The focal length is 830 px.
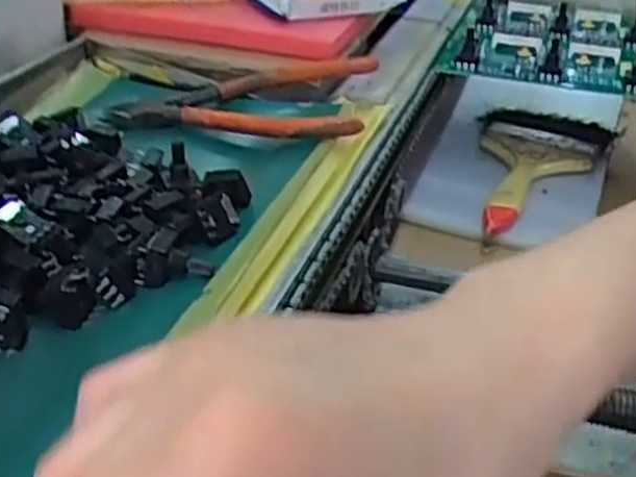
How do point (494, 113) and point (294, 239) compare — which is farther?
point (494, 113)

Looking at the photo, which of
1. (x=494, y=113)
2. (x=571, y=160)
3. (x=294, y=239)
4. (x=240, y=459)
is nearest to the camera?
(x=240, y=459)

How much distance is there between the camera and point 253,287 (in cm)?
33.9

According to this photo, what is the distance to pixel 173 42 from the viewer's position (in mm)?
604

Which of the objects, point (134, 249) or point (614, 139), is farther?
point (614, 139)

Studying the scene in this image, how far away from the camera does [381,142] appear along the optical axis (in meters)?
0.490

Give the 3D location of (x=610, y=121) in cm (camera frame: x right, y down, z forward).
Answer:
(27.5, -11.0, 77.1)

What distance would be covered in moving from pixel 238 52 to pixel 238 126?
0.131m

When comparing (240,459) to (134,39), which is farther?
(134,39)

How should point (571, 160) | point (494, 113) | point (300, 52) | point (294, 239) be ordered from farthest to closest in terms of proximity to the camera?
1. point (494, 113)
2. point (571, 160)
3. point (300, 52)
4. point (294, 239)

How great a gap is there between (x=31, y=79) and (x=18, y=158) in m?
0.099

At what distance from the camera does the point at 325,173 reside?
0.428 metres

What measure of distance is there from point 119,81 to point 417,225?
234 mm

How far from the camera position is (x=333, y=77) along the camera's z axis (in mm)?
537

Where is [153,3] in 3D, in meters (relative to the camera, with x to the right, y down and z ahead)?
(-0.122, -0.175, 0.622)

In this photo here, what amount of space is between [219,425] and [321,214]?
0.265m

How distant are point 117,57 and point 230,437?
1.449ft

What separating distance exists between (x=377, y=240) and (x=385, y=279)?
0.026 m

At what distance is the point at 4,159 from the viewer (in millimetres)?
414

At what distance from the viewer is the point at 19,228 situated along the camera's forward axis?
0.342 m

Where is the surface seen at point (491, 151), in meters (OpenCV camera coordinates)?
(0.150, -0.075, 0.713)

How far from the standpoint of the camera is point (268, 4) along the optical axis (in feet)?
1.964

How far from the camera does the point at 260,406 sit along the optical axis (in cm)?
15.2
